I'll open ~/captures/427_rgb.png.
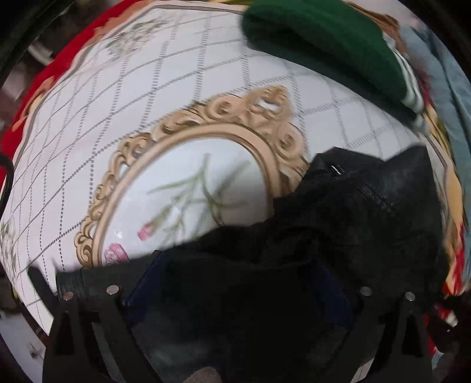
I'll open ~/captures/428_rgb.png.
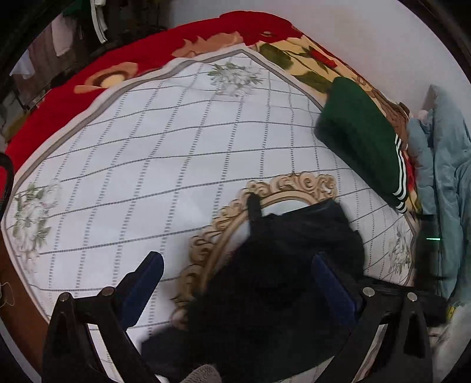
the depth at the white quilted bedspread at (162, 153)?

~0.247m

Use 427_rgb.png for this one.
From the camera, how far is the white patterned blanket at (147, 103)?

~0.156m

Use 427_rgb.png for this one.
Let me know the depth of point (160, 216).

~0.139m

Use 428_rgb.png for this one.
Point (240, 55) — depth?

~0.398m

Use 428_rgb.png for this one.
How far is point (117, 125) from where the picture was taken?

~0.239m

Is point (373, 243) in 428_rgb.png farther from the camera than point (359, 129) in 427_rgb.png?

Yep

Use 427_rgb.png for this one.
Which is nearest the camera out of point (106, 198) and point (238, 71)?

Point (106, 198)

